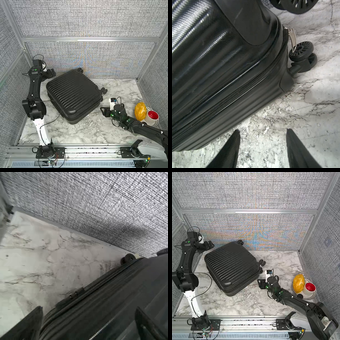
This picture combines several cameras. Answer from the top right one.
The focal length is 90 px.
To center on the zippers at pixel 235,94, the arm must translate left.
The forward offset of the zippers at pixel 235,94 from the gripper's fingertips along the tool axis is 0.054 m.
